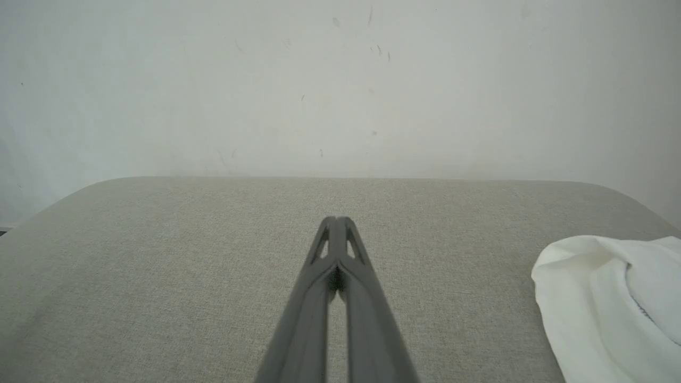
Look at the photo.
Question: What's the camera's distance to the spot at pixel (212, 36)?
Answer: 0.523 meters

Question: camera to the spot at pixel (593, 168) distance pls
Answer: 0.550 meters

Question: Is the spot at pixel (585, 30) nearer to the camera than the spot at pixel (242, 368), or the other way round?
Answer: the spot at pixel (242, 368)

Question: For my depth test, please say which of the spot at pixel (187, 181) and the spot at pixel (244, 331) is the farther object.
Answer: the spot at pixel (187, 181)

